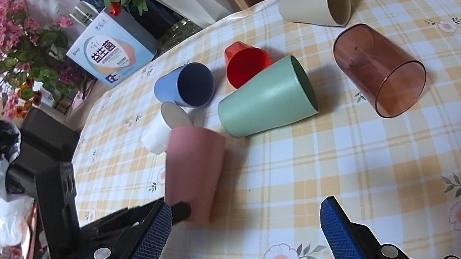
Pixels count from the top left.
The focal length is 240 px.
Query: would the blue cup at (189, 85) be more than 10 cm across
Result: no
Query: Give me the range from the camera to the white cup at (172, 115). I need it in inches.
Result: The camera is separated from the white cup at (172, 115) by 13.3 in.
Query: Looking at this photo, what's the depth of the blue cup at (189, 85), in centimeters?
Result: The camera sees the blue cup at (189, 85) at a depth of 36.3 cm.
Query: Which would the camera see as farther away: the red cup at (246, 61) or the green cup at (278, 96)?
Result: Measured from the camera, the farther of the red cup at (246, 61) and the green cup at (278, 96) is the red cup.
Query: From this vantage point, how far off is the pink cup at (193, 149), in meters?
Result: Measured from the camera, the pink cup at (193, 149) is 0.254 m away.
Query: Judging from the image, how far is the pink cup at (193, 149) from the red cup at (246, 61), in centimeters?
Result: The real-world distance between the pink cup at (193, 149) and the red cup at (246, 61) is approximately 14.8 cm.
